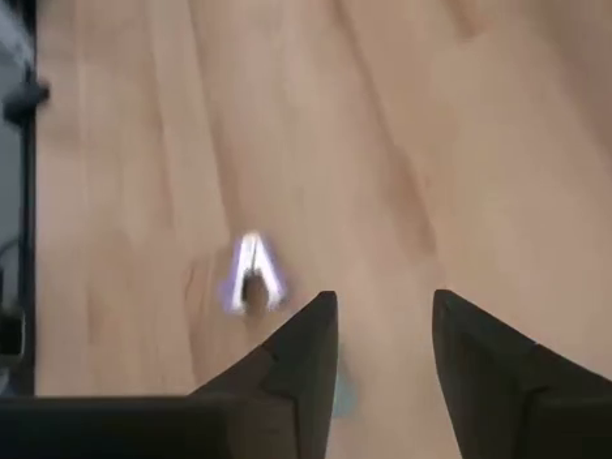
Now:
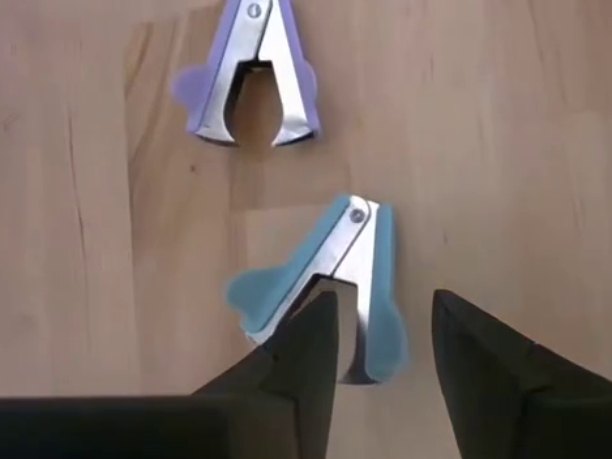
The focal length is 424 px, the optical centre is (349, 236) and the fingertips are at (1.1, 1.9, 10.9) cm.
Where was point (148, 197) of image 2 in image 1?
[202, 354]
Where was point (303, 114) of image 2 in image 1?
[280, 288]
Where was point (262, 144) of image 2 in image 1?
[260, 310]
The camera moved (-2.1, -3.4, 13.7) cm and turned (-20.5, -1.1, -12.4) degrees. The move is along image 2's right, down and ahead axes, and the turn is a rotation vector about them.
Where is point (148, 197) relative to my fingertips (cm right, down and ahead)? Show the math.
In image 1: (202, 354)
Lens distortion: small
Corrected for the turn = (202, 354) rotated by (20.5, 1.1, 12.4) degrees = (209, 168)
Parallax in x = 209 - 148 = 61 px
Pixels from centre = 209 - 349 = -140 px
Depth = (focal length * move right - pixels from centre * move ahead) / parallax = (424 * (-2.1) - (-140) * 13.7) / 61 = (-890.4 - (-1918)) / 61 = 1027.6 / 61 = 16.8 cm
Right of the camera = (x - centre x) * depth / focal length = (148 - 349) * 16.8 / 424 = -8.0 cm
Down from the camera = (y - centre y) * depth / focal length = (197 - 236) * 16.8 / 424 = -1.5 cm
From the fingertips = (right, down, depth) - fingertips = (-8.0, -1.5, 16.8) - (1.1, 1.9, 10.9) = (-9.1, -3.4, 5.9) cm
Between the fingers? no
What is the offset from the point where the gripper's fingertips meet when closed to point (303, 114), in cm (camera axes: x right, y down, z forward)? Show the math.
In image 1: (280, 288)
Lens distortion: small, but the shift is too small to rely on once the turn is undone
Estimated depth: about 13.3 cm
Right of the camera = (x - centre x) * depth / focal length = (303 - 349) * 13.3 / 424 = -1.4 cm
Down from the camera = (y - centre y) * depth / focal length = (114 - 236) * 13.3 / 424 = -3.8 cm
From the fingertips = (right, down, depth) - fingertips = (-1.4, -3.8, 13.3) - (1.1, 1.9, 10.9) = (-2.5, -5.7, 2.4) cm
Between the fingers? no
